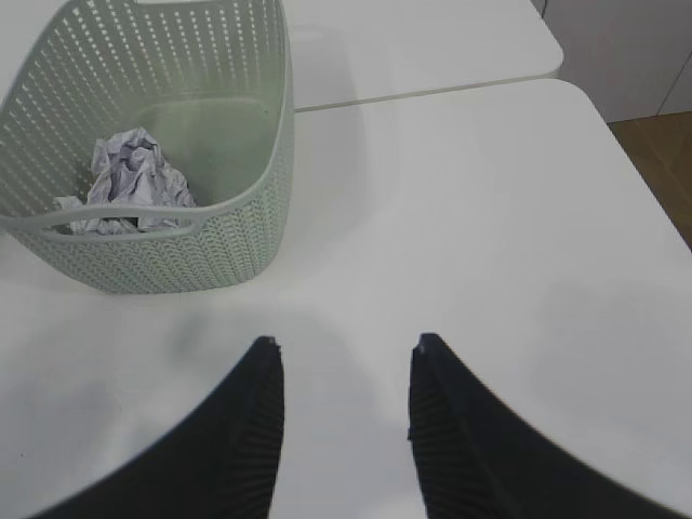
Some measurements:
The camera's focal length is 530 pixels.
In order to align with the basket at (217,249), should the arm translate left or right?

left

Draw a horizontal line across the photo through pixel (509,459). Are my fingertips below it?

no

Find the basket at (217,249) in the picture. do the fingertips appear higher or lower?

lower

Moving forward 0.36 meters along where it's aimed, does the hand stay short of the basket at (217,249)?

no

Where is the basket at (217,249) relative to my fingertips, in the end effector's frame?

left 0.062 meters, down 0.044 meters and forward 0.148 meters

